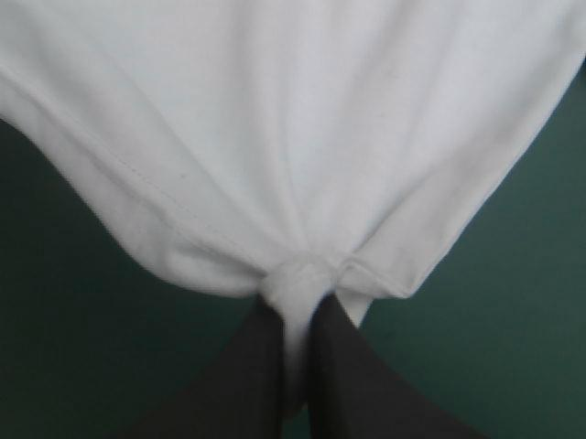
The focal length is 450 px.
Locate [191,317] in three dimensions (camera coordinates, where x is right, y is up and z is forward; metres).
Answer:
(-0.063, -0.075, 0.285)

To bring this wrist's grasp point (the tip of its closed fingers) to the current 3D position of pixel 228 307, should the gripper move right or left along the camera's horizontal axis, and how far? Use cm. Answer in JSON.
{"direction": "left", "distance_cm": 4.1}

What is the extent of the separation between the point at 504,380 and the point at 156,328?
0.211 metres

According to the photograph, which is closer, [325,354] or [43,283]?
[325,354]

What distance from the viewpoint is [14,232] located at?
296 millimetres

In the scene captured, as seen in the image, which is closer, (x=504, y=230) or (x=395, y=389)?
(x=395, y=389)

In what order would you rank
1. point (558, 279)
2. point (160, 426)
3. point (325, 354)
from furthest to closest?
point (558, 279) → point (325, 354) → point (160, 426)

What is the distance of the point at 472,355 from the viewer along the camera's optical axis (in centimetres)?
26.7

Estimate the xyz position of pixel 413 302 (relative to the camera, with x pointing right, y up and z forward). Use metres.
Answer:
(0.072, -0.062, 0.269)

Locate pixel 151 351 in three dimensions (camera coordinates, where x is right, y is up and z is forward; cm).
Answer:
(-8.8, -9.7, 28.7)

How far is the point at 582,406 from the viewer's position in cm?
26.1

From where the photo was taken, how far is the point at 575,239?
25.9 cm

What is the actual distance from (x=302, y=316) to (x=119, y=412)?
24.7cm

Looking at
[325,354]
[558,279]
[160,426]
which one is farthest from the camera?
[558,279]

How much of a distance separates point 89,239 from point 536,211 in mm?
271

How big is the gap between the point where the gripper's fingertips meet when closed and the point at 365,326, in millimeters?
163

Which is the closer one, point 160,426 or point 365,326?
point 160,426

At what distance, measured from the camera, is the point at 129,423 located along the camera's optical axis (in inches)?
11.32

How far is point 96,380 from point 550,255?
286mm

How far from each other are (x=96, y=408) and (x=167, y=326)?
7.0 cm

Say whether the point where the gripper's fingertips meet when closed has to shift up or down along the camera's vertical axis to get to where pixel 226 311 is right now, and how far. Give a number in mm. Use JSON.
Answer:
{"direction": "down", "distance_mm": 38}

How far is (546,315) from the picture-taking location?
262 mm

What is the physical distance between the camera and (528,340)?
0.263 meters

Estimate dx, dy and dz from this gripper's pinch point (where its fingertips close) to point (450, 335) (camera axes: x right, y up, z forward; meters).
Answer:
(0.092, -0.048, 0.145)

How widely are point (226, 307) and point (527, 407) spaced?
0.186 metres

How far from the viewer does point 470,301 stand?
0.266 m

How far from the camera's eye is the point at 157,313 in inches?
11.30
